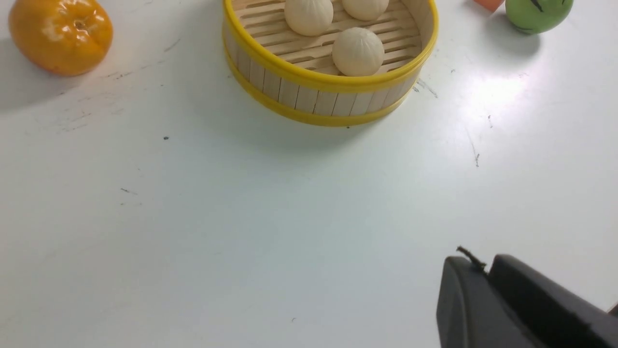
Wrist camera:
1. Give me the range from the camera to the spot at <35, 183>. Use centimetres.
36.4 centimetres
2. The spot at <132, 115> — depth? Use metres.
0.410 metres
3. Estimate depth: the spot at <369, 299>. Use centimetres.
36.0 centimetres
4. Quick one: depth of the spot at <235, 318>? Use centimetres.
33.6 centimetres
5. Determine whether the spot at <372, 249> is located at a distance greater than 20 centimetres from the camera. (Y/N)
Y
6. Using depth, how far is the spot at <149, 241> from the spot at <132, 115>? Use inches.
5.1 inches
